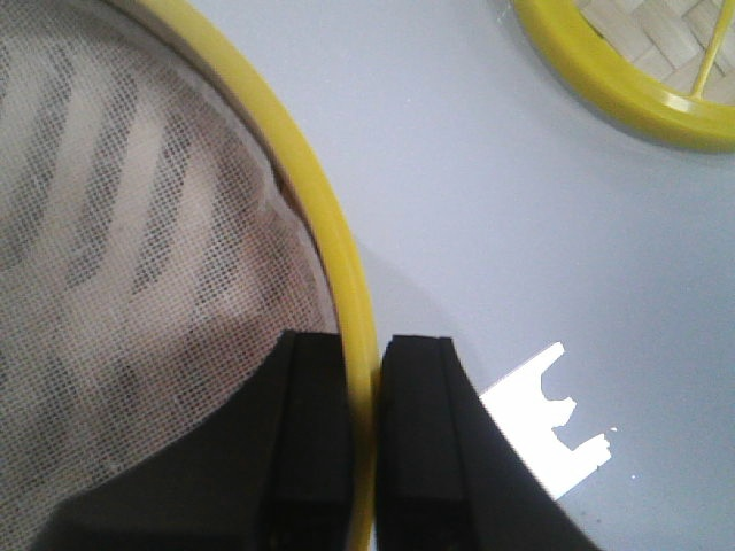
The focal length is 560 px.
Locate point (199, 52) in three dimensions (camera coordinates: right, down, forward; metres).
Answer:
(-0.034, -0.040, 0.115)

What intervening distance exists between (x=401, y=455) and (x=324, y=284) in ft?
0.237

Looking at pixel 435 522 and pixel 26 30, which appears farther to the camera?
pixel 26 30

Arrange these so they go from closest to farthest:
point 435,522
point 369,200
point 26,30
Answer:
point 435,522
point 26,30
point 369,200

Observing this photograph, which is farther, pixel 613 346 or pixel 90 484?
pixel 613 346

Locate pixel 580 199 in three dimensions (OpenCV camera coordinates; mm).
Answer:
(97, -23, 259)

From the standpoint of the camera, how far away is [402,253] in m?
0.245

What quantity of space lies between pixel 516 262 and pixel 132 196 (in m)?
0.164

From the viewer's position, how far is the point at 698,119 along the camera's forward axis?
0.819 feet

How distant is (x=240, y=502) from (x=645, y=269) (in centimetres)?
23.9

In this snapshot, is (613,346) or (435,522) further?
(613,346)

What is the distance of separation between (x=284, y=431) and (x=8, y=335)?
109mm

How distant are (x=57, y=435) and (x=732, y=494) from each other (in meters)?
0.264

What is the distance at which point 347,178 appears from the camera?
9.76 inches

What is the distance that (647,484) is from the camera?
0.241 metres

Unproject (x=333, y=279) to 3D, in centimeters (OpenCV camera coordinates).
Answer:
(-0.7, 0.6, 10.5)

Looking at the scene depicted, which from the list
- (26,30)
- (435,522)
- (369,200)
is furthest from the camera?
(369,200)

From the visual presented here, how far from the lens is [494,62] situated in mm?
265

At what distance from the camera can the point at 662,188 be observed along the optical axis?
0.265 metres

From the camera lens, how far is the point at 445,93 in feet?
0.852

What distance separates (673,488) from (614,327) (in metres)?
0.071

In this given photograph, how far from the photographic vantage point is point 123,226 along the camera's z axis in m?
0.152

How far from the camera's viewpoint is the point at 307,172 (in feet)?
0.351
